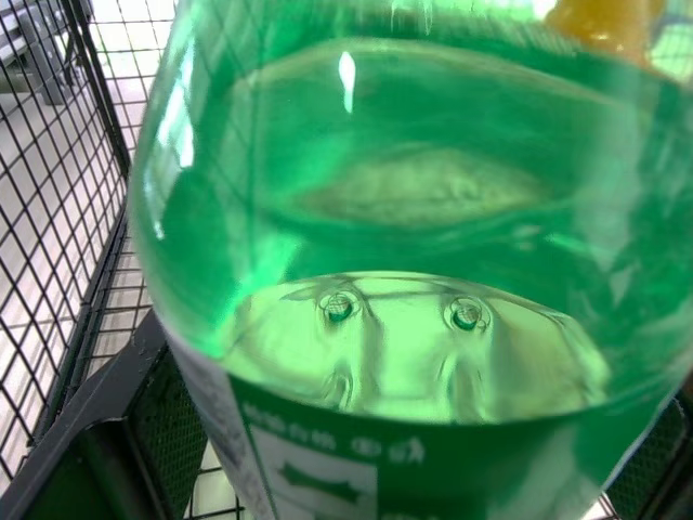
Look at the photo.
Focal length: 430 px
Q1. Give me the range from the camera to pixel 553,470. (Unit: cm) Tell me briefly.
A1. Roughly 7.6 cm.

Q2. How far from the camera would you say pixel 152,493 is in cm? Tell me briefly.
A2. Pixel 152,493 sits about 6.8 cm away.

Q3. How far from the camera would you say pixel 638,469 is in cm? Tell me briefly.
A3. 7.4 cm or so.

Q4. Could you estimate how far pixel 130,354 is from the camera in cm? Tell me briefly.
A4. Its depth is about 6.9 cm.

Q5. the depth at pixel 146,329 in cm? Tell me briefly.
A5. Close to 7.5 cm.

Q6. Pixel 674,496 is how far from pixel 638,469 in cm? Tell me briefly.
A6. 1.0 cm

